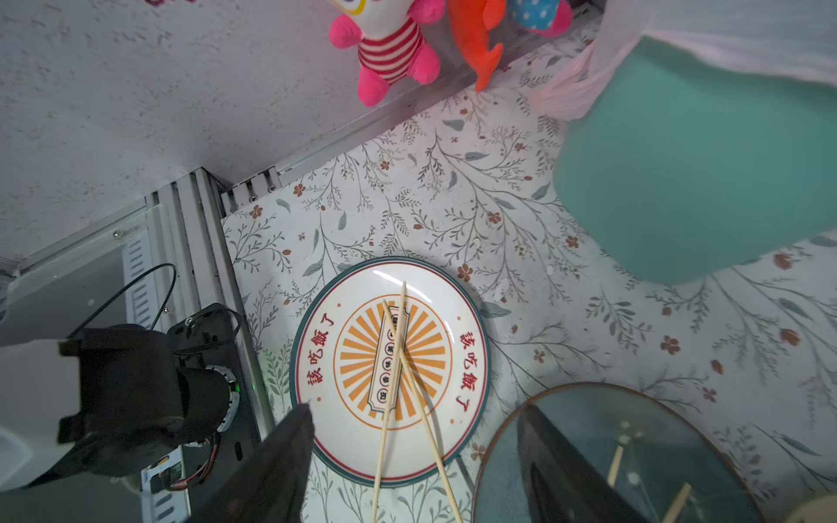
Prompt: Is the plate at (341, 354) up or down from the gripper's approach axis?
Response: down

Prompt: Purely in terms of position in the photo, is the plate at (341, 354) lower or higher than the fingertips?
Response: higher

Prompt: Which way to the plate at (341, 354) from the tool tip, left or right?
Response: left

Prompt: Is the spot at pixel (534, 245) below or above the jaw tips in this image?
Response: above

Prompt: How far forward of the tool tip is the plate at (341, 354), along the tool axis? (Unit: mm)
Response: approx. 172 millimetres

